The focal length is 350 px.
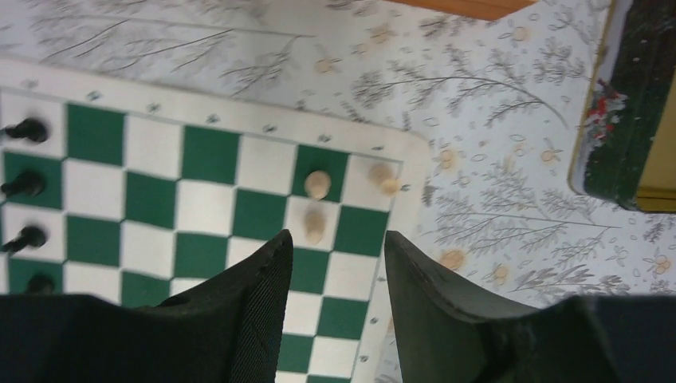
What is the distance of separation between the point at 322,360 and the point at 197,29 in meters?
0.256

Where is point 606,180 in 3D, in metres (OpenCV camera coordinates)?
(0.176, -0.010, 0.226)

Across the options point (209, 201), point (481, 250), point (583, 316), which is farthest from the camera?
point (481, 250)

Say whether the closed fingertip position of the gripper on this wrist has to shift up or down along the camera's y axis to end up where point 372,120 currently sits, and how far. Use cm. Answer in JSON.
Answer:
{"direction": "up", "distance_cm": 6.9}

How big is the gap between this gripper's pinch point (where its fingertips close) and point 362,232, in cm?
10.6

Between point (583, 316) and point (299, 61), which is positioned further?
point (299, 61)

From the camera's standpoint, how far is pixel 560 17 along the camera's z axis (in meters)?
0.229

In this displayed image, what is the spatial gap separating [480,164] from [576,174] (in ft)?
0.239

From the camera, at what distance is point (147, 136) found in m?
0.222

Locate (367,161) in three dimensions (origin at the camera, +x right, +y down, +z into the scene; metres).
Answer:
(0.018, -0.024, 0.240)

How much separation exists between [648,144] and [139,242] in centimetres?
33.0

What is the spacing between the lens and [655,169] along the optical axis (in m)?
0.260

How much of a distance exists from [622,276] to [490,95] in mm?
198

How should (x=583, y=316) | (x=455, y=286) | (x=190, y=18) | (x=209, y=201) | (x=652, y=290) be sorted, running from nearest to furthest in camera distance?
(x=583, y=316) → (x=455, y=286) → (x=190, y=18) → (x=209, y=201) → (x=652, y=290)

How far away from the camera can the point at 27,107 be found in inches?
8.33

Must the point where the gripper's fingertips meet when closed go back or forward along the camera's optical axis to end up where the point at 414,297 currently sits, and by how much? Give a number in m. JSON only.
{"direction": "back", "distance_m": 0.060}

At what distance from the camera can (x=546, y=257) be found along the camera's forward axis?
276 mm

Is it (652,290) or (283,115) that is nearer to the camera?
(283,115)

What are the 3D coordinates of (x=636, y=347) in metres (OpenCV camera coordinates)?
(0.027, 0.014, 0.031)

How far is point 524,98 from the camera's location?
0.241 metres

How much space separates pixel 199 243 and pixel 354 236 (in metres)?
0.111

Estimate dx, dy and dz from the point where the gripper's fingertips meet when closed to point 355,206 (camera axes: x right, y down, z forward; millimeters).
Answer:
(11, -11, 99)

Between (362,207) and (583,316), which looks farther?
(362,207)

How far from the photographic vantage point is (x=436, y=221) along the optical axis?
0.259 meters

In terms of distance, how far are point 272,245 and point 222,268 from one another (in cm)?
14.8

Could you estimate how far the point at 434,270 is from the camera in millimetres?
97

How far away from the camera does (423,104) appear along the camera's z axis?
0.235 m
